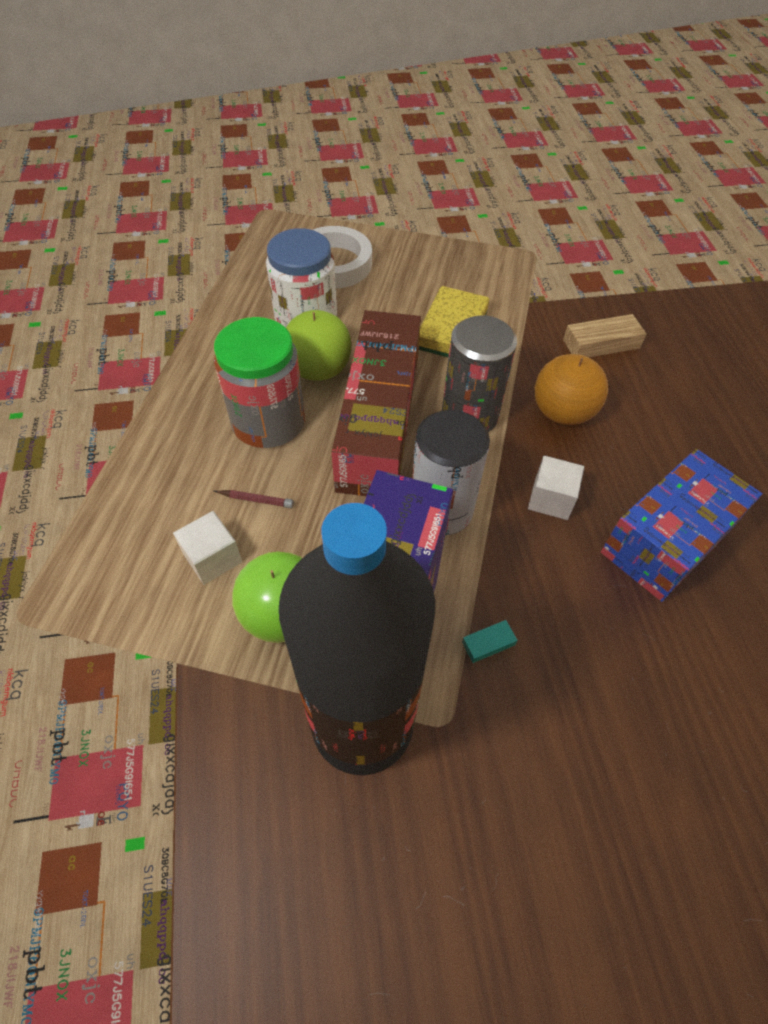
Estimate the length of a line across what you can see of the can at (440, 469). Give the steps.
Actual span: about 6.2 cm
Opposite edges: (414, 463), (480, 479)
Span in pixels = sqrt((480 - 414)^2 + (479 - 463)^2) = 68 px
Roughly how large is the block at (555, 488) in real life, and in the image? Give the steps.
Actual span: about 5.5 cm
Opposite edges: (549, 514), (563, 461)
Span in pixels = sqrt((563 - 549)^2 + (514 - 461)^2) = 55 px
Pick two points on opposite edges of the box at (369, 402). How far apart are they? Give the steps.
Actual span: about 6.7 cm
Opposite edges: (344, 399), (409, 409)
Span in pixels = sqrt((409 - 344)^2 + (409 - 399)^2) = 66 px
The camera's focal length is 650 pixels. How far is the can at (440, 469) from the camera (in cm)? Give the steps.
Distance = focal length * actual span / span in pixels = 650 * 6.2 / 68 = 59.3 cm
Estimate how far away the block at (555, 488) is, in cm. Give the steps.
Distance = focal length * actual span / span in pixels = 650 * 5.5 / 55 = 65.0 cm
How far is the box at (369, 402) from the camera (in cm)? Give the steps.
Distance = focal length * actual span / span in pixels = 650 * 6.7 / 66 = 66.0 cm
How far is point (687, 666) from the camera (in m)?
0.59
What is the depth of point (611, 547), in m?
0.64
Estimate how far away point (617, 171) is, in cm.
233.3
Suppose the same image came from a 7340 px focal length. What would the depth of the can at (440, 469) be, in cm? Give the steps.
Distance = focal length * actual span / span in pixels = 7340 * 6.2 / 68 = 669.2 cm
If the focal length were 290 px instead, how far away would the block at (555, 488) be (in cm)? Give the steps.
Distance = focal length * actual span / span in pixels = 290 * 5.5 / 55 = 29.0 cm
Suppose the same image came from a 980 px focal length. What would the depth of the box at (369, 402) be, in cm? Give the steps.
Distance = focal length * actual span / span in pixels = 980 * 6.7 / 66 = 99.5 cm
